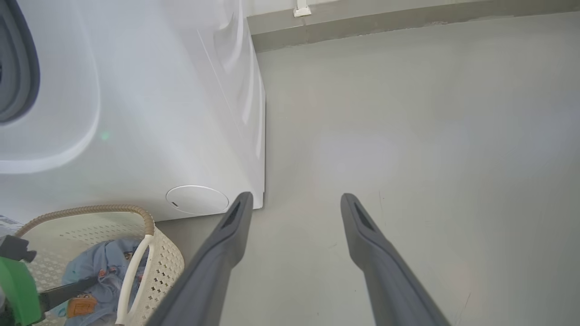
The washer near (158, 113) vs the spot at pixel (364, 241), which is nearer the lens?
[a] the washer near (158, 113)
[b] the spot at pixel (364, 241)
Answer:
[b]
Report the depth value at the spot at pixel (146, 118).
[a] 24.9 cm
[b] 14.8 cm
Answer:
[a]
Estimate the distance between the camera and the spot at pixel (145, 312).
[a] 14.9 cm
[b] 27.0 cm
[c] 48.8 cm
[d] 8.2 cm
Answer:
[b]
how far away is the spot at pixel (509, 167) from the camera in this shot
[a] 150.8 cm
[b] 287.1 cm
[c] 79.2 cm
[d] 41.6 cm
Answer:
[d]
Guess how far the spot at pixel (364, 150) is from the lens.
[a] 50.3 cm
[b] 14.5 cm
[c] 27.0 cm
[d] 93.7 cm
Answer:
[a]
